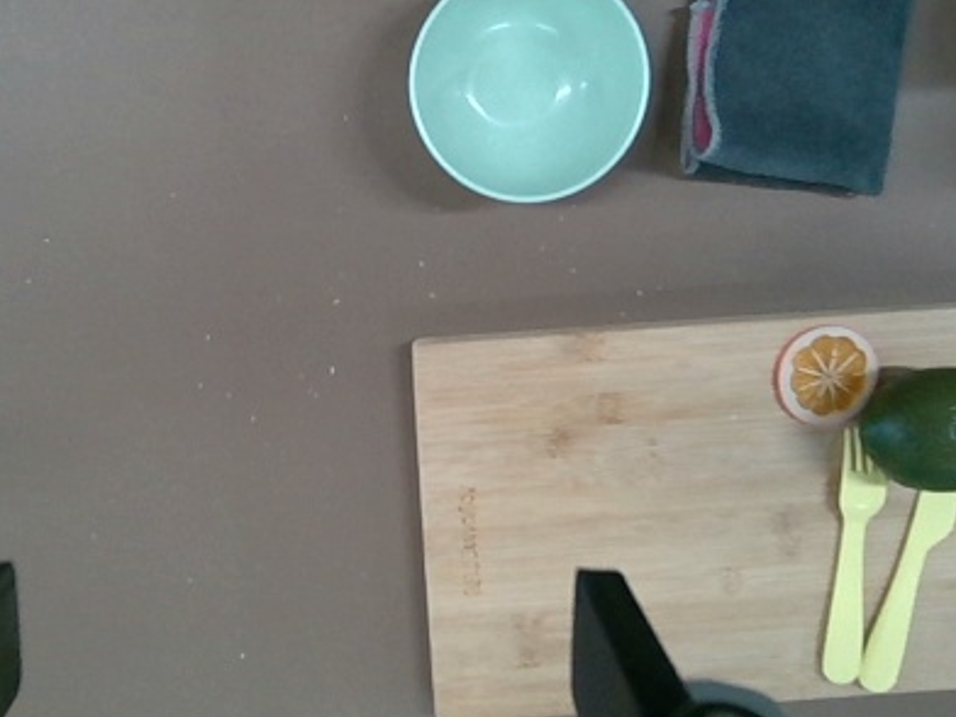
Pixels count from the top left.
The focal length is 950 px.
Give me the width of the orange slice located at (x=825, y=379), please. No need to be exact.
Answer:
The orange slice located at (x=825, y=379) is approximately 2 inches in width.
